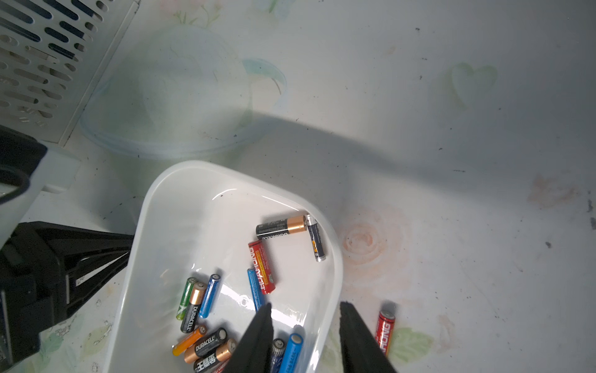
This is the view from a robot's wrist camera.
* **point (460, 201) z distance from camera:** 18.0 centimetres
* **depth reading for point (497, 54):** 17.5 centimetres
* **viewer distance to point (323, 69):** 20.6 centimetres
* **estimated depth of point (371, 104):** 19.6 centimetres
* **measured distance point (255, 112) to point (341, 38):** 10.8 centimetres
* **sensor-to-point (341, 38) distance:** 20.3 centimetres
